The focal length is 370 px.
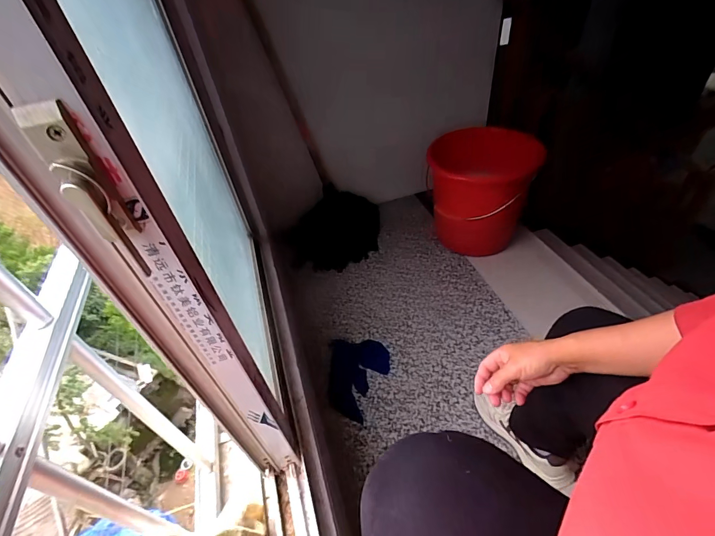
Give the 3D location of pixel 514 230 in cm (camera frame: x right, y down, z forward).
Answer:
(55.2, -13.1, 128.6)

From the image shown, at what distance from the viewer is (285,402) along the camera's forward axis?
2.011 feet

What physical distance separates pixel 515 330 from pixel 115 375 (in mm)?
1018

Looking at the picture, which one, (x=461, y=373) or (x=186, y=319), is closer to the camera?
(x=186, y=319)

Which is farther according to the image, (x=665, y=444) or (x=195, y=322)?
(x=195, y=322)

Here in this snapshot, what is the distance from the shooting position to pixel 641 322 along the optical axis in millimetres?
417

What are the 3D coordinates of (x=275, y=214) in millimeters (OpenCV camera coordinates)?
(-317, -208, 1419)

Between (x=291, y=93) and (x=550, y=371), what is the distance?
3.789 feet

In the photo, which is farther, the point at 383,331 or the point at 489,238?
the point at 489,238

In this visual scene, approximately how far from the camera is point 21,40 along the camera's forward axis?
17.0 cm

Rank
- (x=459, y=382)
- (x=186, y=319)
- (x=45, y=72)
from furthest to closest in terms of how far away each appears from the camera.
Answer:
(x=459, y=382) > (x=186, y=319) > (x=45, y=72)

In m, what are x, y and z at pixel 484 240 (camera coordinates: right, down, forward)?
(0.451, -0.097, 1.301)

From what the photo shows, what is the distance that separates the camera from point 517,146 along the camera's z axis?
123.5 cm

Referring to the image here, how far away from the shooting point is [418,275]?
1309 mm

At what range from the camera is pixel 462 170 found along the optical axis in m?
1.263

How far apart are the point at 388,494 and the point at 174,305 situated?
229 millimetres

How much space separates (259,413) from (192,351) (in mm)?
144

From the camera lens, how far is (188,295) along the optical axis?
292mm

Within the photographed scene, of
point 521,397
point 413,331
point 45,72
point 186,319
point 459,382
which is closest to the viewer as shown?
point 45,72

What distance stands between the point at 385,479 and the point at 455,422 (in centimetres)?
67.8

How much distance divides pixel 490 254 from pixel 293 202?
2.549 ft

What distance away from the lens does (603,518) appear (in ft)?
0.644

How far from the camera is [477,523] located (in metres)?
0.260
